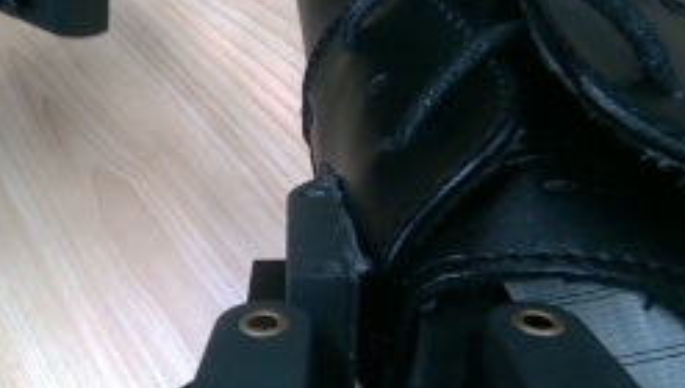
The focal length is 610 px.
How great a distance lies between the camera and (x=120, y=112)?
0.897ft

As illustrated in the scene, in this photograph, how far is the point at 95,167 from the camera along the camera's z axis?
272 mm

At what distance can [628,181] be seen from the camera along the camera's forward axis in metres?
0.09

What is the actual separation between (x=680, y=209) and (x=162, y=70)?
0.23m

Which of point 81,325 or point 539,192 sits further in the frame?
point 81,325

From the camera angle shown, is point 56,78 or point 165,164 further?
point 56,78

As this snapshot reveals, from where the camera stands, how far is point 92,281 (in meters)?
0.26

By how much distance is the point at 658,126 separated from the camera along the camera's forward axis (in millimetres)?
82

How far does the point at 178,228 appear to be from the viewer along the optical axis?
9.56 inches

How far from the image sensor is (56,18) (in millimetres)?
150

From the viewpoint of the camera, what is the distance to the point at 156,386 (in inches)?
9.05

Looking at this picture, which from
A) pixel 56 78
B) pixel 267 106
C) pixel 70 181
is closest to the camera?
pixel 267 106

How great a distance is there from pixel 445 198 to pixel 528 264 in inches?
0.58

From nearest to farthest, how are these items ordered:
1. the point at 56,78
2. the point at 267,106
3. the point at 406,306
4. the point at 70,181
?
the point at 406,306, the point at 267,106, the point at 70,181, the point at 56,78

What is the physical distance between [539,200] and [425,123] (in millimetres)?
22

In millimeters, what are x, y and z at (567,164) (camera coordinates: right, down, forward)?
(32, -4, 88)

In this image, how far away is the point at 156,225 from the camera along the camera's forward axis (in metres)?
0.25

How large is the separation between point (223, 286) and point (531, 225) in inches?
6.45

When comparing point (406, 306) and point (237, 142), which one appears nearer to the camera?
point (406, 306)

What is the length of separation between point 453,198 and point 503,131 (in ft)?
0.04

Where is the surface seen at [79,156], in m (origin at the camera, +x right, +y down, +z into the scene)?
(-0.124, -0.018, 0.278)

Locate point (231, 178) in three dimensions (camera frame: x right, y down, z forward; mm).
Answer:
(-44, -6, 237)

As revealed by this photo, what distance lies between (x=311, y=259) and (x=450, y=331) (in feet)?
0.07
